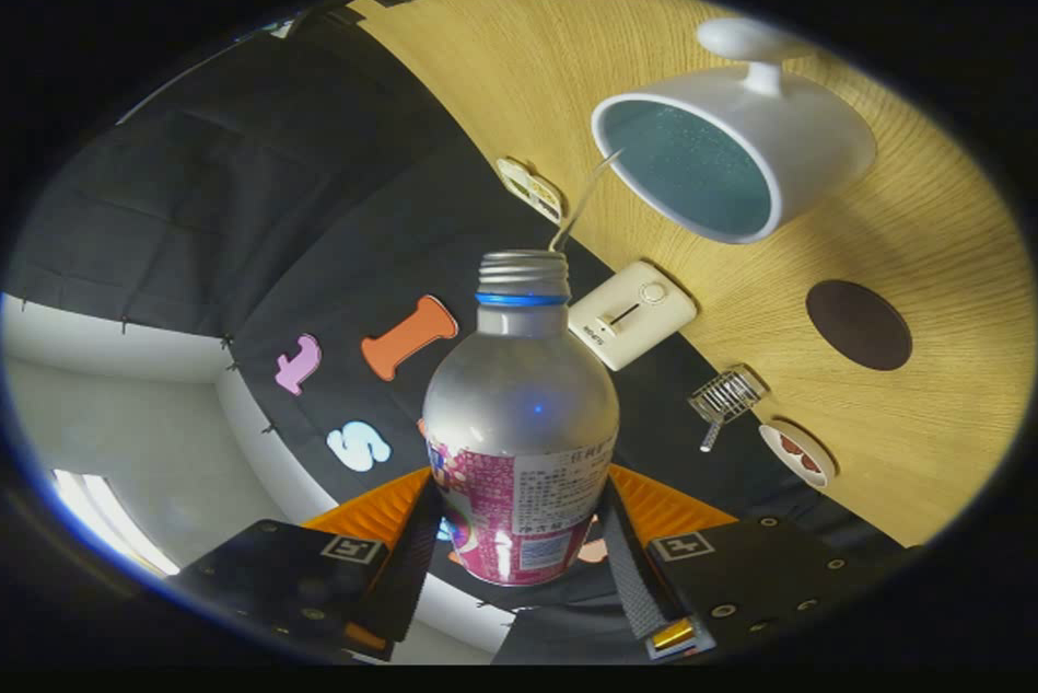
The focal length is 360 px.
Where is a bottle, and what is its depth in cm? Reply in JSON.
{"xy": [521, 411], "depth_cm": 9.7}
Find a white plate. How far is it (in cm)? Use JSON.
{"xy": [802, 463], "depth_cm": 41.8}
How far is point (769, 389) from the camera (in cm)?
41.7
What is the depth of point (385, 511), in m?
0.103
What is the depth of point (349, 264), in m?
0.891
